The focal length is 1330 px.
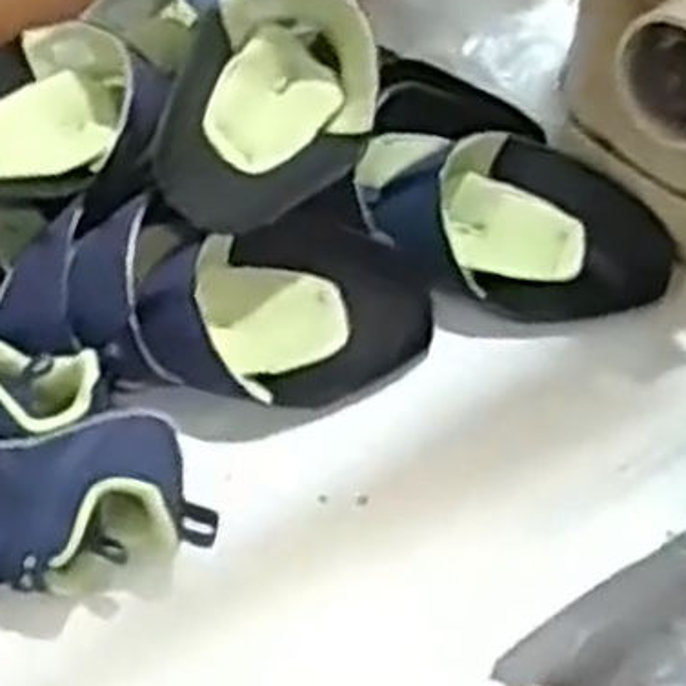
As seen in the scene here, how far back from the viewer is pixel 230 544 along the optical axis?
73.9 cm

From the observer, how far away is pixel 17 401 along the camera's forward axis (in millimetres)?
734

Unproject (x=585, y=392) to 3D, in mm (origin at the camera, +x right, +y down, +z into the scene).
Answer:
(149, 30, 850)

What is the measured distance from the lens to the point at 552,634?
71.5 cm

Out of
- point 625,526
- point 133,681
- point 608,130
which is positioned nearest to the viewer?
point 133,681

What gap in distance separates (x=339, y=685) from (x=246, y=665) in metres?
0.049

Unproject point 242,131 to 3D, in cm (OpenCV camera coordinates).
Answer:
(-6.4, -13.4, 83.9)

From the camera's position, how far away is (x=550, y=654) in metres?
0.707

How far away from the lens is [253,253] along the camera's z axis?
33.68 inches

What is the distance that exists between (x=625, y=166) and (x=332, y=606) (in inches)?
15.93

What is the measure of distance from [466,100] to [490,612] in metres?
0.364

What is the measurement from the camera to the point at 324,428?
815 mm

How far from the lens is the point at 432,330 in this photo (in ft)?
2.865

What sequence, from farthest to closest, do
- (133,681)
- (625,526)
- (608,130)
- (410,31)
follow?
(410,31), (608,130), (625,526), (133,681)

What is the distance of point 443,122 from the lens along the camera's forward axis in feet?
2.957

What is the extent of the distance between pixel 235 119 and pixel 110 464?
0.260 m

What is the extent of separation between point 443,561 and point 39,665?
8.92 inches

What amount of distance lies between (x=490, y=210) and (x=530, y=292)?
0.065 meters

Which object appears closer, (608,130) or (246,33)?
(246,33)

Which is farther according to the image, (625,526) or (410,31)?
(410,31)

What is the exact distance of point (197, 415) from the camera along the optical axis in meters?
0.795

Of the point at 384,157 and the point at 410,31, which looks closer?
the point at 384,157

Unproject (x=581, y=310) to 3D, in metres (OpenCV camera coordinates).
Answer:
(0.156, -0.022, 0.903)
